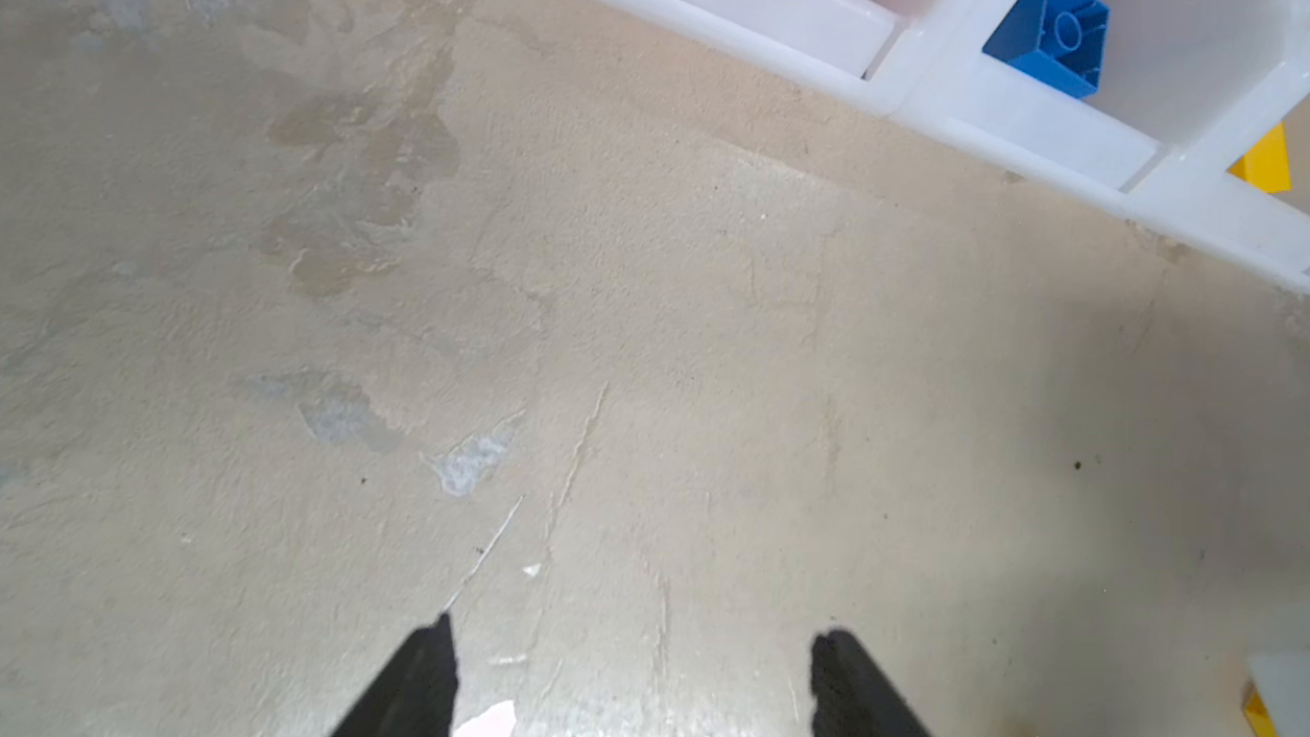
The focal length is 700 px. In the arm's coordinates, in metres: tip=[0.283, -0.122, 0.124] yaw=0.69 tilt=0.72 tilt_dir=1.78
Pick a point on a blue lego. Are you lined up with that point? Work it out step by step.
Blue lego: at (1050, 34)
Going straight down, the gripper lands at: (482, 535)
Error right in the picture ≈ 0.181 m
Error up in the picture ≈ 0.149 m
Picture right, in the arm's axes = (cos(yaw), sin(yaw)) = (cos(0.69), sin(0.69)) = (0.771, 0.637)
Picture up, in the arm's axes = (-sin(yaw), cos(yaw)) = (-0.637, 0.771)
Move = error right · picture right + error up · picture up = 0.181 · (0.771, 0.637) + 0.149 · (-0.637, 0.771) = (0.045, 0.230) m
Target = tip + move = (0.283, -0.122) + (0.045, 0.230) = (0.328, 0.108) m
Distance to move = √(0.045² + 0.230²) = 0.234 m
Lined up (within 0.02 m)? 0.234 ≥ 0.02, so no
